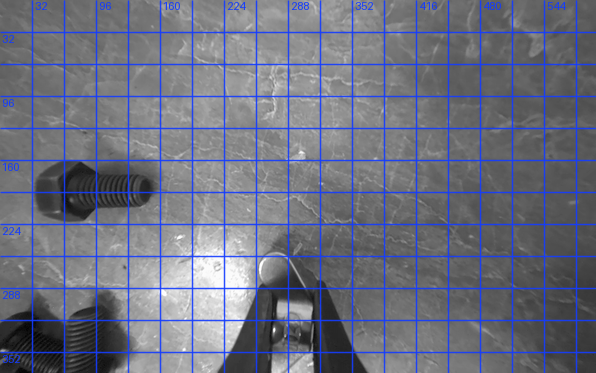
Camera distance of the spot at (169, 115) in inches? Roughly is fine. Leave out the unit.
4
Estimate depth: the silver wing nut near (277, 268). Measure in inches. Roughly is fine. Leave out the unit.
4
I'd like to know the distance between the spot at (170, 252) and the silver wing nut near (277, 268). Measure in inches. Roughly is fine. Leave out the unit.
2
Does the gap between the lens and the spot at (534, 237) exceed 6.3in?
No.
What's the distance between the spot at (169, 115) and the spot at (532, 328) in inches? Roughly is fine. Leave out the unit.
7
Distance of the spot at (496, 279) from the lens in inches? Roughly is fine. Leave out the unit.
4
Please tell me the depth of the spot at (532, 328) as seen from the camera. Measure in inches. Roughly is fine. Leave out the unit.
4
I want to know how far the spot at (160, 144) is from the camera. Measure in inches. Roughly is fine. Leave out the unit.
4
